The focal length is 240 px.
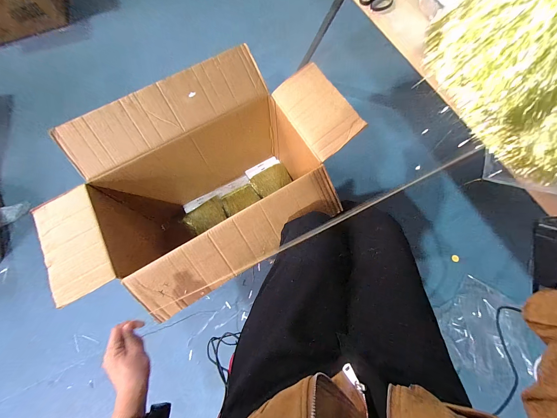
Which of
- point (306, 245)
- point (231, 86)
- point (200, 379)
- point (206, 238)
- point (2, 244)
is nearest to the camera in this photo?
point (306, 245)

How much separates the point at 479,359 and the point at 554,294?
0.902 metres

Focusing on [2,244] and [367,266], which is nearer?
[367,266]

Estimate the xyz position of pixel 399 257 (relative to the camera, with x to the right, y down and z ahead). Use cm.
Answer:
(28.0, 11.3, 55.4)

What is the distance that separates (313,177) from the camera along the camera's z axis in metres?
0.693

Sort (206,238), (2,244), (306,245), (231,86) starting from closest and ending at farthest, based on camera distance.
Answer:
(306,245) → (206,238) → (231,86) → (2,244)

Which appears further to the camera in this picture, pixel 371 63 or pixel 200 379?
pixel 371 63

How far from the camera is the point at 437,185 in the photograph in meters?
1.069

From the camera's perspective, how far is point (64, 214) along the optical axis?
65.4cm

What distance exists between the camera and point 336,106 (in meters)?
0.710

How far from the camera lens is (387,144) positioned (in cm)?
130.6

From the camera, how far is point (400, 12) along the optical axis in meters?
0.536

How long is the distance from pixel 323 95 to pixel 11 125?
1848 millimetres

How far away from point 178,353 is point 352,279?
774mm

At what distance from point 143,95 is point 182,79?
12.2 centimetres

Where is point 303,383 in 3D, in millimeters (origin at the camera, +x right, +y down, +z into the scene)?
(27, 183, 250)

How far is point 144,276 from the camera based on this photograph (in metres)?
0.612

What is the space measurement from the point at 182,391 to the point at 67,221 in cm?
72.6

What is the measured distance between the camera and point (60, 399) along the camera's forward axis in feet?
3.150

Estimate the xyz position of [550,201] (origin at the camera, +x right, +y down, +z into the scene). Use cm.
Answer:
(43.1, -1.2, 37.8)

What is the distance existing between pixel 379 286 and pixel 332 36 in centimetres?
134.8

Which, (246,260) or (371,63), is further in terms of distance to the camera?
(371,63)

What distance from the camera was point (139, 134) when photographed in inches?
27.83
